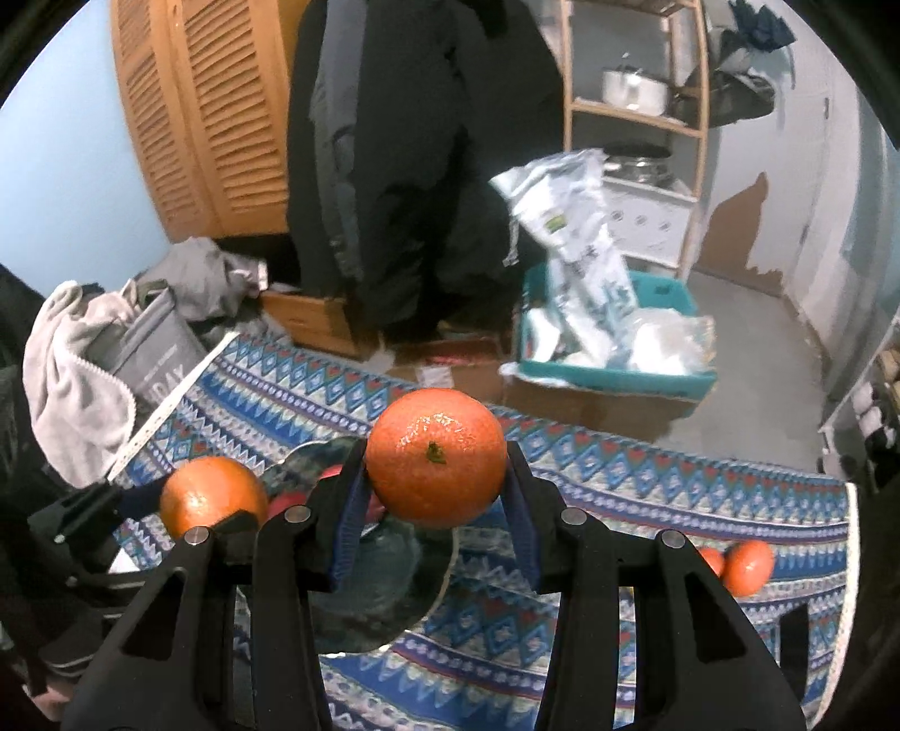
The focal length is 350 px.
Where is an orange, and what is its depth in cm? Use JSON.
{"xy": [436, 452], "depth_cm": 8.7}
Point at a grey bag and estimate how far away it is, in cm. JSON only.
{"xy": [151, 353], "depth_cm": 50.8}
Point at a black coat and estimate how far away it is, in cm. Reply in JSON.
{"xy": [460, 90], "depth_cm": 41.0}
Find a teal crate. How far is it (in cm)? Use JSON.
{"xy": [654, 290], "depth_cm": 60.4}
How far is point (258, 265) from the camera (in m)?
0.94
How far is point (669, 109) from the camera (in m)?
0.48
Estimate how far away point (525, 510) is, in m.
0.08
